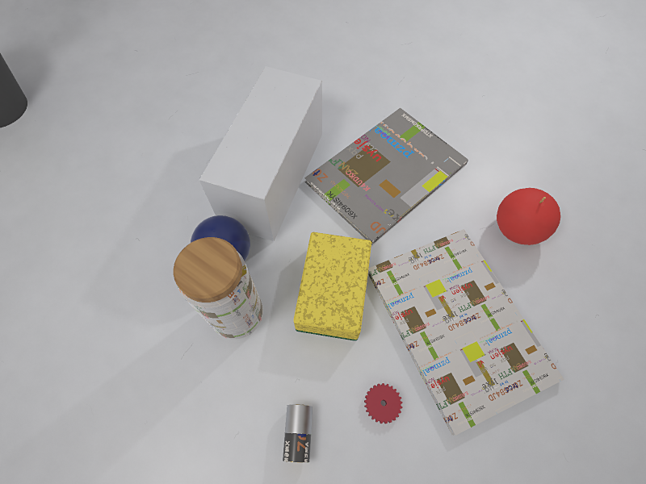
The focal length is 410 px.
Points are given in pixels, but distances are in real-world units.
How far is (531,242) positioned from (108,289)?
0.498 m

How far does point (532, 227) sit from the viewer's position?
18.13 inches

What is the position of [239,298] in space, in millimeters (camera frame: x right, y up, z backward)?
(-74, -50, -360)

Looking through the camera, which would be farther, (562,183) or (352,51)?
(352,51)

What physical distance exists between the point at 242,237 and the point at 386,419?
243mm

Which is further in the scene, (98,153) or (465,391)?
(98,153)

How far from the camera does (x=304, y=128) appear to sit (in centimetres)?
48.3

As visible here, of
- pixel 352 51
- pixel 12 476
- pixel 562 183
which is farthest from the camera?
pixel 352 51

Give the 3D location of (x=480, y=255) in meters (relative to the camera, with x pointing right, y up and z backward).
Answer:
(0.188, -0.016, -0.490)

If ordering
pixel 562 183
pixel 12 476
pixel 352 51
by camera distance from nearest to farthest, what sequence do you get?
pixel 12 476 → pixel 562 183 → pixel 352 51

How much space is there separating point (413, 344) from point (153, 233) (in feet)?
1.123

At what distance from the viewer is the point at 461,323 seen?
453mm

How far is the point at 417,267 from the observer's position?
1.584 feet

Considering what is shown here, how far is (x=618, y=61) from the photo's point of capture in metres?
0.654

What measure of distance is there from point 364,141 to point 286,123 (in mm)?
143

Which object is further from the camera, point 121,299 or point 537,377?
point 121,299

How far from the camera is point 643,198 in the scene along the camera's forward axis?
1.769 ft

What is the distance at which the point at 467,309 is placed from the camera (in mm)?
460

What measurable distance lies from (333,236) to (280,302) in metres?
0.098

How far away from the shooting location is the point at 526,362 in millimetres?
435

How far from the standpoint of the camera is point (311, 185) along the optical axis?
1.787 ft

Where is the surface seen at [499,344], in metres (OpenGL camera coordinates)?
(0.191, -0.112, -0.443)

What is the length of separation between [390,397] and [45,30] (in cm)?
78.4
